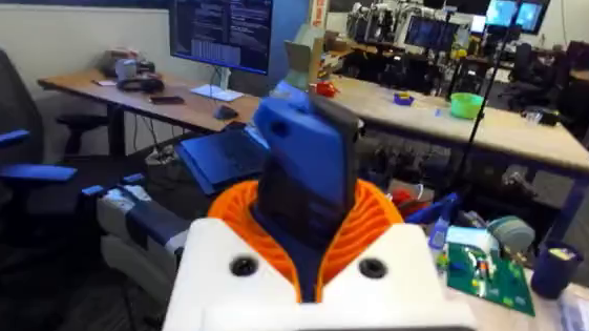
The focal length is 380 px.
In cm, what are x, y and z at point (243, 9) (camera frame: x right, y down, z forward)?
(-24.4, -74.0, 181.2)

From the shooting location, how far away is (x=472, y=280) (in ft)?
2.49

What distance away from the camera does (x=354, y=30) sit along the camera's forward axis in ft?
15.58

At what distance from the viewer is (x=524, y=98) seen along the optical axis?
5.09 m

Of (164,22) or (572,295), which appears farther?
(164,22)

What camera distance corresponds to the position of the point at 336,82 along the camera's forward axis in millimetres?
2650

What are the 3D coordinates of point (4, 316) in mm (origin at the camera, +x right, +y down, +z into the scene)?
(-1185, 619, 1586)

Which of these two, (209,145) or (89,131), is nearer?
(209,145)

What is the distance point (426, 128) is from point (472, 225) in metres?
1.03

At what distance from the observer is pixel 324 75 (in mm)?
2749

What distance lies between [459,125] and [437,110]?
25.5 centimetres

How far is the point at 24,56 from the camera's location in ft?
6.42

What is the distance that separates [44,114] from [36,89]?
0.14m

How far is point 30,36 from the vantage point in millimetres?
1961

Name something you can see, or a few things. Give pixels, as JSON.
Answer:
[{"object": "screwdriver", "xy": [308, 164]}]

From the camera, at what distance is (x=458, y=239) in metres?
0.89

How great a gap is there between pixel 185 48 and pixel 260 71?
1.515 feet

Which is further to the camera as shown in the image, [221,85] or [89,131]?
[89,131]
